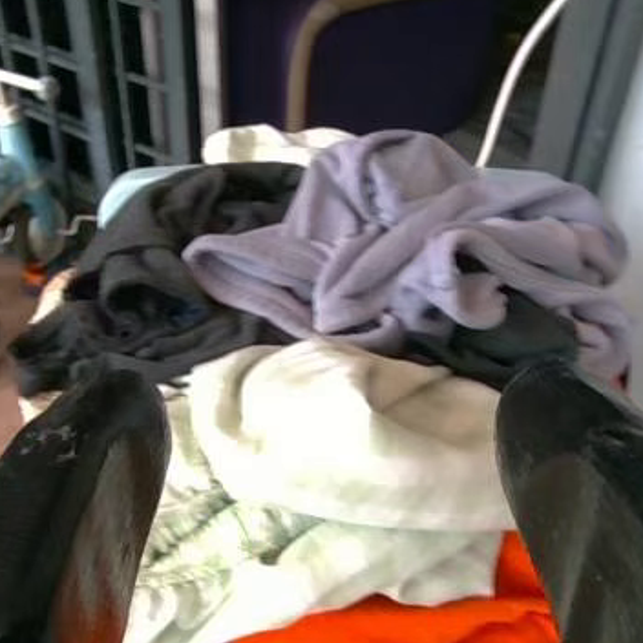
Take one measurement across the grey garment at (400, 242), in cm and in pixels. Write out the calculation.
Real span: about 21.3 cm
Endpoints: (261, 228), (622, 265)
Span in pixels = sqrt((622 - 261)^2 + (265 - 228)^2) = 363 px
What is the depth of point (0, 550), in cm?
6.2
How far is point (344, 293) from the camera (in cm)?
36.3
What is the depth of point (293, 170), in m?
0.480
